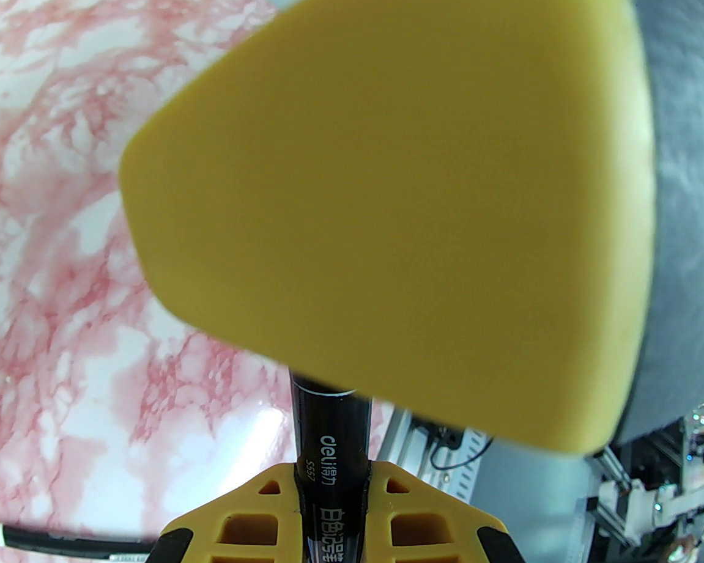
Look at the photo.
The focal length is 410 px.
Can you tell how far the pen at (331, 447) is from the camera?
6.8 cm

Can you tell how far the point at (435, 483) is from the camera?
35.7 cm

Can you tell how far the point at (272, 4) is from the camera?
46.8 cm

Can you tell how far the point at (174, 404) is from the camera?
23.7 cm

